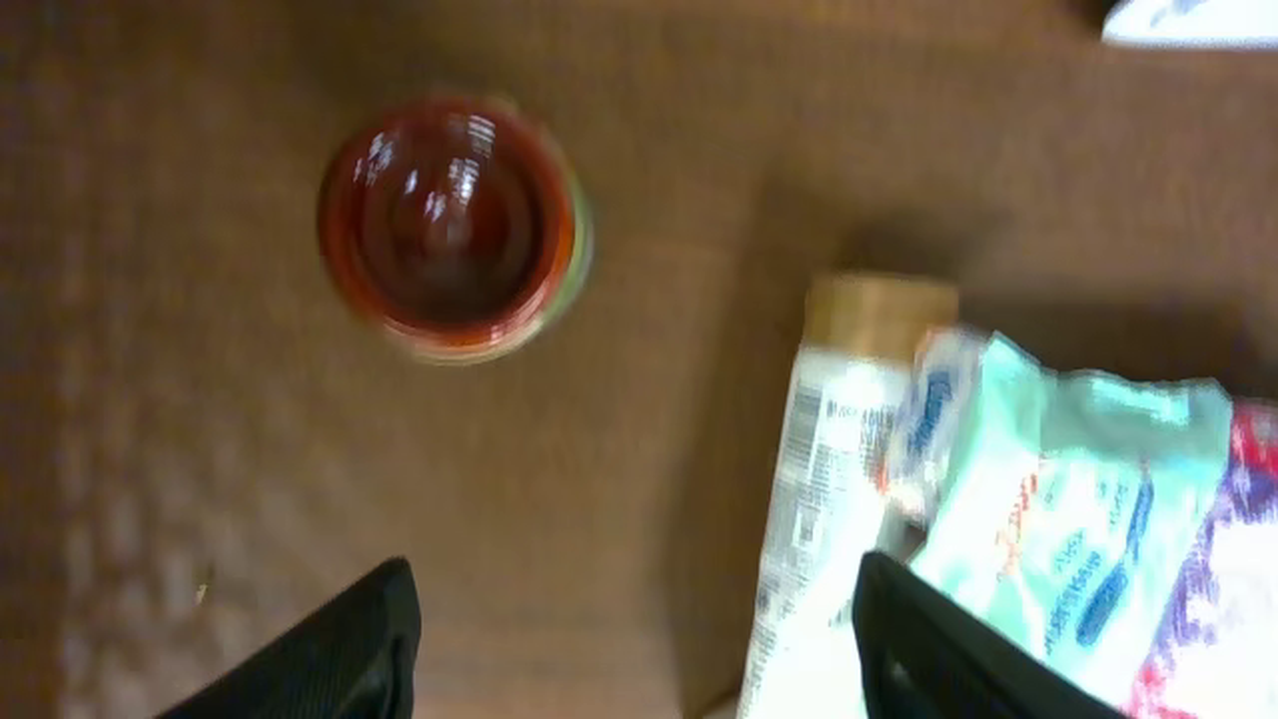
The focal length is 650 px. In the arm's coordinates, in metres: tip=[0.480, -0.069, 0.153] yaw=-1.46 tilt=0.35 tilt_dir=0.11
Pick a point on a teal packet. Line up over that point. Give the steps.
Teal packet: at (1089, 458)
Where the gripper would land: (637, 403)
Offset right in the picture: about 0.122 m
Offset up in the picture: about 0.001 m
Picture right, in the arm's axes = (cos(yaw), sin(yaw)) = (cos(-1.46), sin(-1.46)) = (0.111, -0.994)
Picture up, in the arm's axes = (-sin(yaw), cos(yaw)) = (0.994, 0.111)
Move = offset right * picture right + offset up * picture up = 0.122 * (0.111, -0.994) + 0.001 * (0.994, 0.111) = (0.015, -0.121) m
Target = tip + move = (0.480, -0.069) + (0.015, -0.121) = (0.495, -0.190) m
Length of the move = sqrt(0.015^2 + (-0.121)^2) = 0.122 m
Lined up already (within 0.02 m)? 0.122 >= 0.02, so no
